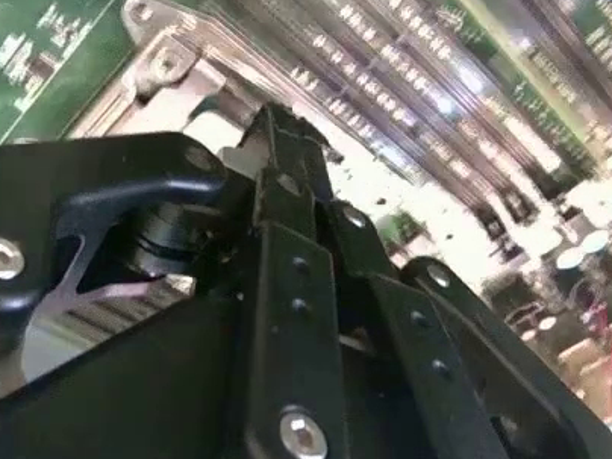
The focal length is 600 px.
Which of these two is further from the camera: the surface at <559, 221>, the surface at <182, 20>?
Answer: surface at <559, 221>
Find the distance between the surface at <565, 158> and the surface at <505, 435>. (in cm) Just the number.
Answer: 11.6
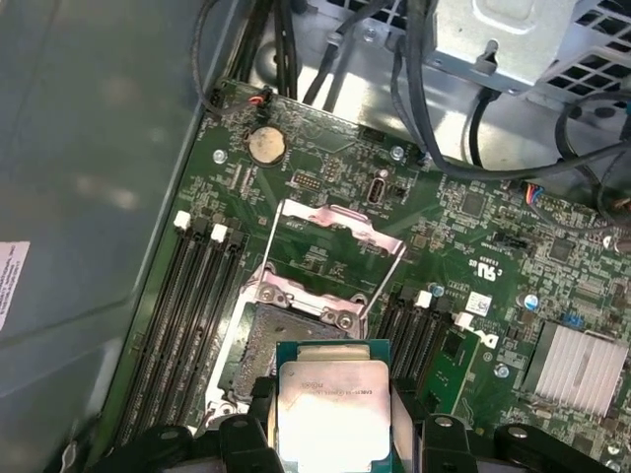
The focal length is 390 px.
Which of these two is further from the camera: the surface at <504, 294>, the surface at <20, 19>?
Answer: surface at <504, 294>
Find the distance between the surface at <230, 341> and the surface at <498, 193>. (in cm) Just the number.
Answer: 17.6
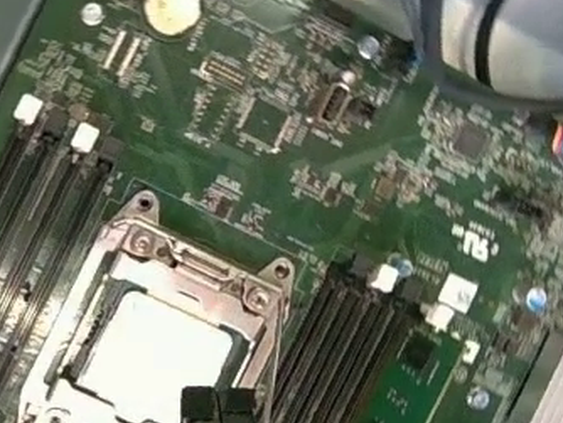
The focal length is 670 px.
Which of these two is further from the camera: the surface at <88, 390>, the surface at <550, 206>?
Answer: surface at <550, 206>
Find the distance between the surface at <14, 154> and the surface at <550, 206>. (in cm) Just the number.
Answer: 20.2
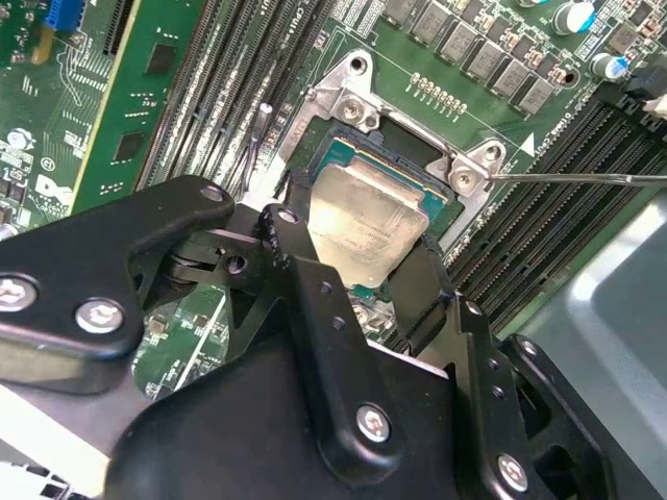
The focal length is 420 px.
Which of these two is further from the camera: the surface at <497, 408>, the surface at <237, 320>?
Answer: surface at <237, 320>
Find the distance between the surface at <237, 320> and the surface at <405, 54>. (in cm) Just the number.
Answer: 9.7
